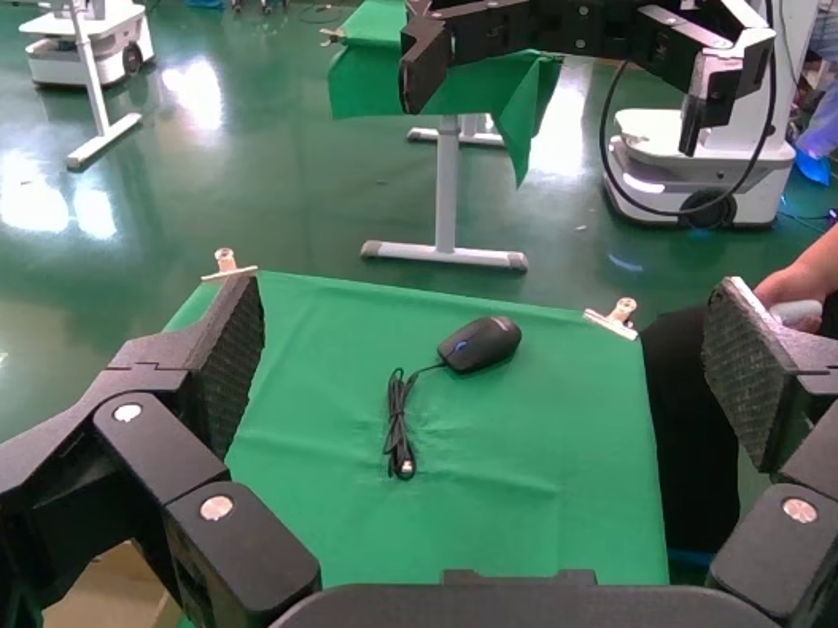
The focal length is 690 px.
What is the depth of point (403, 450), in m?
0.71
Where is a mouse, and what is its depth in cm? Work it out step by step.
Location: (481, 345)
Endpoints: (443, 363), (517, 326)
Apparent size = √((517 − 443)² + (363 − 326)²) = 83 px
True size ≈ 10.3 cm
Depth = focal length × true size / apparent size = 690 × 10.3 / 83 = 85.6 cm
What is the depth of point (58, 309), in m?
2.19
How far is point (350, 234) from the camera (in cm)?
261.0
